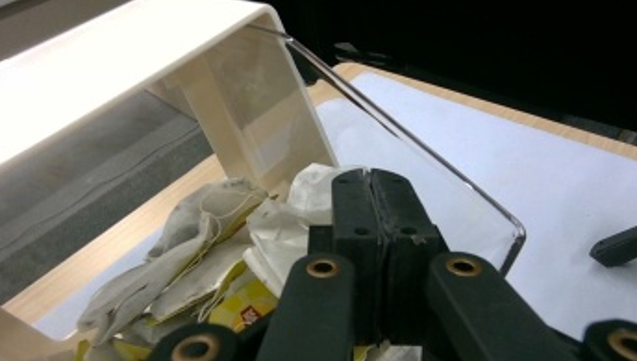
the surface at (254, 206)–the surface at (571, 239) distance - 282 mm.
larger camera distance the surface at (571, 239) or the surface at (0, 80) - The surface at (571, 239).
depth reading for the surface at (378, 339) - 86 mm.
